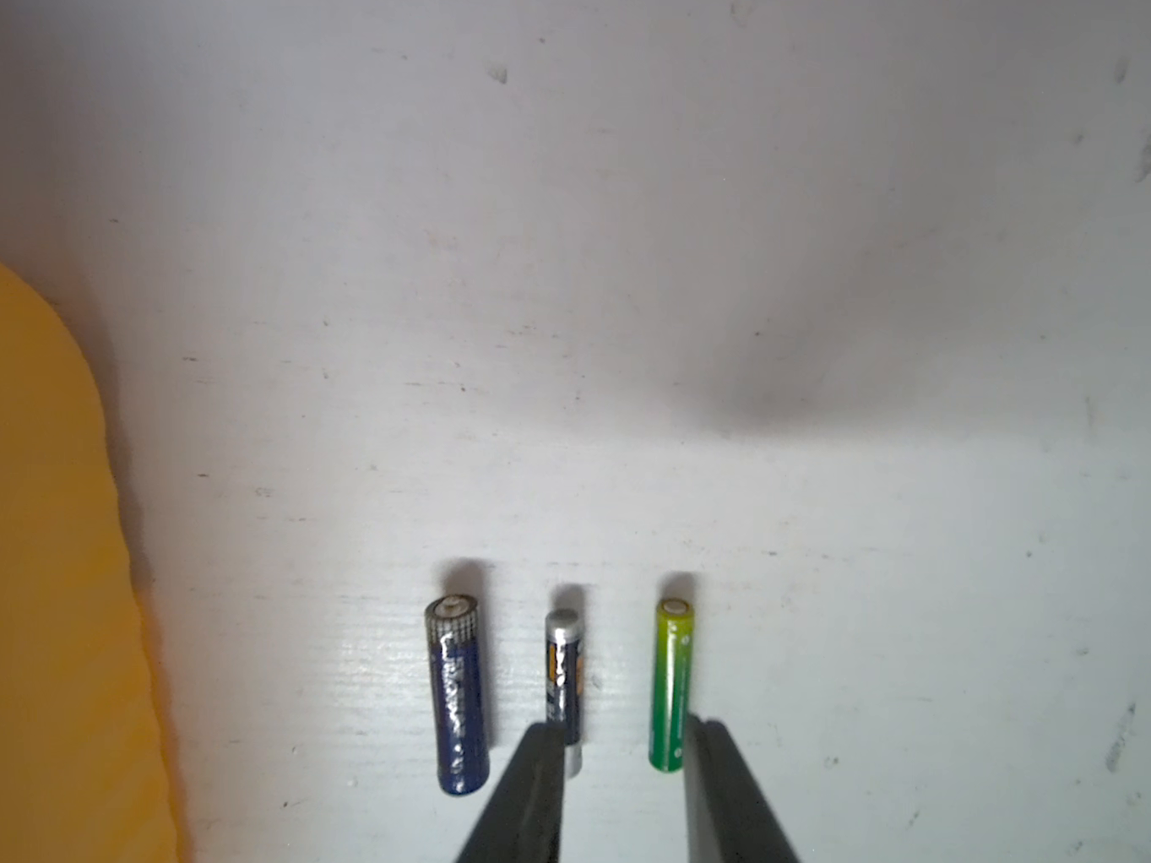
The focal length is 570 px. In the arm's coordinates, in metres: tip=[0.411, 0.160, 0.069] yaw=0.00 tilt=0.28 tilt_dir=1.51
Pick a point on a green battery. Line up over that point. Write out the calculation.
Green battery: pixel (672, 679)
Spot straight below the gripper: (615, 594)
Offset right in the picture ≈ 0.015 m
Offset up in the picture ≈ -0.018 m
Picture right, in the arm's axes = (cos(yaw), sin(yaw)) = (cos(0.00), sin(0.00)) = (1.000, 0.000)
Picture up, in the arm's axes = (-sin(yaw), cos(yaw)) = (0.000, 1.000)
Move = offset right · picture right + offset up · picture up = 0.015 · (1.000, 0.000) + (-0.018) · (0.000, 1.000) = (0.015, -0.018) m
Target = tip + move = (0.411, 0.160) + (0.015, -0.018) = (0.426, 0.142) m
Length of the move = √(0.015² + (-0.018)²) = 0.023 m
Lined up before moving (within 0.02 m)? 0.023 ≥ 0.02, so no
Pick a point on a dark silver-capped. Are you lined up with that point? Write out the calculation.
Dark silver-capped: pixel (566, 670)
Spot straight below the gripper: (615, 594)
Offset right in the picture ≈ -0.013 m
Offset up in the picture ≈ -0.015 m
Picture right, in the arm's axes = (cos(yaw), sin(yaw)) = (cos(0.00), sin(0.00)) = (1.000, 0.000)
Picture up, in the arm's axes = (-sin(yaw), cos(yaw)) = (0.000, 1.000)
Move = offset right · picture right + offset up · picture up = -0.013 · (1.000, 0.000) + (-0.015) · (0.000, 1.000) = (-0.013, -0.015) m
Target = tip + move = (0.411, 0.160) + (-0.013, -0.015) = (0.398, 0.145) m
Length of the move = √((-0.013)² + (-0.015)²) = 0.01985 m
Lined up (within 0.02 m)? 0.01985 < 0.02, so yes
